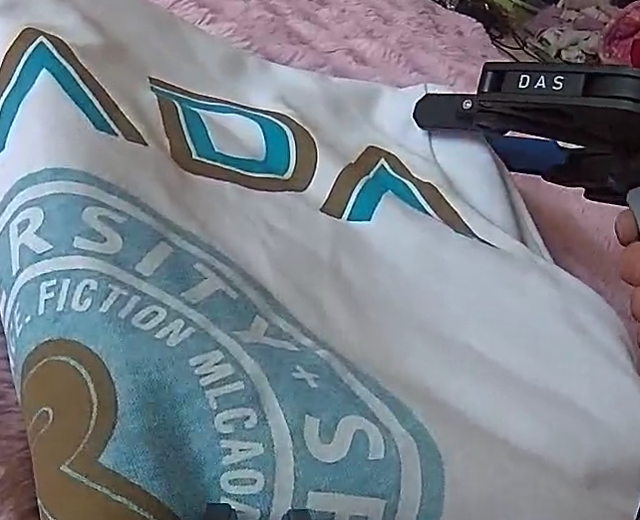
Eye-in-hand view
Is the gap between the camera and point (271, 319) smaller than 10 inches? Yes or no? yes
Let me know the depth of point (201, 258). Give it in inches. The camera is 8.4 inches from point (201, 258).
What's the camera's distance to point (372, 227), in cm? Roughly 28.5 centimetres.
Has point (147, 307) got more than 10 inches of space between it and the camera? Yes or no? no
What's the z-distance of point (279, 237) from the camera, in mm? That's 258 millimetres.
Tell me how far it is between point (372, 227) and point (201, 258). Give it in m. Straight line: 0.091 metres.
